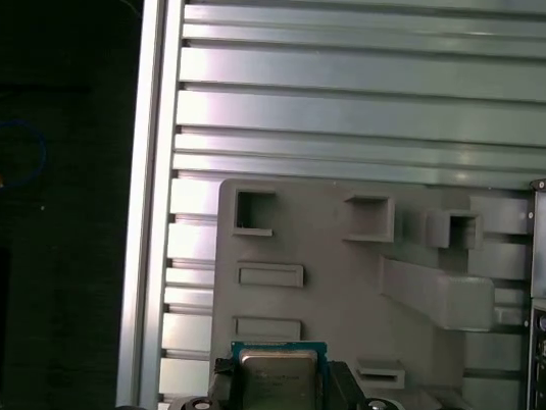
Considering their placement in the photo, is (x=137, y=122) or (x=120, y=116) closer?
(x=137, y=122)

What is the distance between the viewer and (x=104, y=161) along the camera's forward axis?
1.208 metres

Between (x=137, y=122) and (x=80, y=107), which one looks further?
(x=80, y=107)

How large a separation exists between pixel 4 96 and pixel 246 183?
121.9 cm

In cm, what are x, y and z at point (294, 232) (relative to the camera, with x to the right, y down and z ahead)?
(1.8, 2.3, 34.9)

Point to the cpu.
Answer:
(280, 383)

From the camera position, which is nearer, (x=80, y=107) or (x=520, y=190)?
(x=520, y=190)

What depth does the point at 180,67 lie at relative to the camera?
365 mm

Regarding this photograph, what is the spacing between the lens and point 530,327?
0.345 metres

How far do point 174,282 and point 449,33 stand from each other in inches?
13.08

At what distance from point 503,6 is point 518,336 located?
0.960 feet

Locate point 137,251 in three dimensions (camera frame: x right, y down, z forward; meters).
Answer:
(-0.120, 0.041, 0.352)

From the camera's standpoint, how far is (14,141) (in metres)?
1.207

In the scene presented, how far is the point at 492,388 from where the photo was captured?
351 mm

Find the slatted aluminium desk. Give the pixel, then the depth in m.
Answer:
(340, 69), 0.366 m

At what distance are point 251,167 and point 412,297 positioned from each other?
173 millimetres

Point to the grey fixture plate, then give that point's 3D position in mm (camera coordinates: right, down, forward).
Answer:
[340,309], at (58, 90, 346)

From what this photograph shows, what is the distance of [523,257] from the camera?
358 mm

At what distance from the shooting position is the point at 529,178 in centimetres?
36.2

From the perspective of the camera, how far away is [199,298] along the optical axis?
35.3 cm
